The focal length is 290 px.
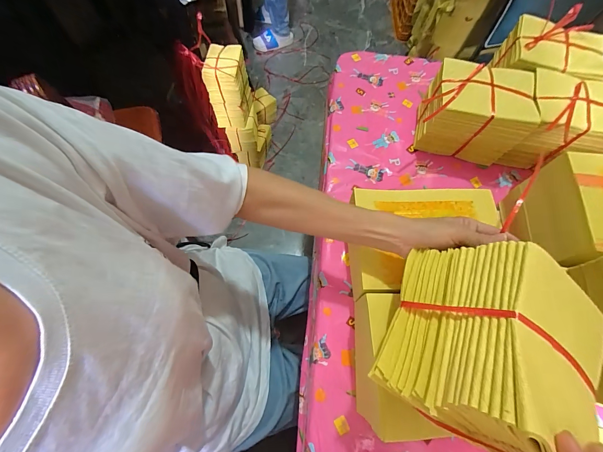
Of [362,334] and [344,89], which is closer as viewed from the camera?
[362,334]

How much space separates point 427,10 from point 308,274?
1.464 m

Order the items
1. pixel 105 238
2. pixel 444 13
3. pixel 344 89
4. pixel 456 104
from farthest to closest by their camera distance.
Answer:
1. pixel 444 13
2. pixel 344 89
3. pixel 456 104
4. pixel 105 238

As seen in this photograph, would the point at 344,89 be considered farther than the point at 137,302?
Yes

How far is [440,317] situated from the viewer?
28.6 cm

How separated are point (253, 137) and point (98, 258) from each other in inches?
43.55

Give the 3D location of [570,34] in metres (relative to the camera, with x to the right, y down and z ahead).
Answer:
(0.503, -0.358, 0.550)

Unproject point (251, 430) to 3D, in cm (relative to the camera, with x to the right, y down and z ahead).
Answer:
(-9.2, 37.5, 53.8)

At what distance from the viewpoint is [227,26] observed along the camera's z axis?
1589 millimetres

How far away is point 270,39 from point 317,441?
1.871 metres

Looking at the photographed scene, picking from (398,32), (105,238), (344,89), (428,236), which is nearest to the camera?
(105,238)

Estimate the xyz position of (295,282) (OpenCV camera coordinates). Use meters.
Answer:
(-0.014, 0.129, 0.673)

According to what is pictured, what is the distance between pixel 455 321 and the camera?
273 millimetres

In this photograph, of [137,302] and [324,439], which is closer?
[137,302]

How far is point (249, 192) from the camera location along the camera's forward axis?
1.210 ft

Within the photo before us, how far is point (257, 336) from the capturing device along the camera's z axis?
596 mm

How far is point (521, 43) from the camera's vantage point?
0.554 m

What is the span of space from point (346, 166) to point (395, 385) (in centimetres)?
41.5

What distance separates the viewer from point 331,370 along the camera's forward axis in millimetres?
451

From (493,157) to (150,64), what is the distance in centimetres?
180.6

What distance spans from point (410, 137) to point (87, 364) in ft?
2.072

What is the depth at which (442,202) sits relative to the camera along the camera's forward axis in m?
0.475

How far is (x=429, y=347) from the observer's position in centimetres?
27.6
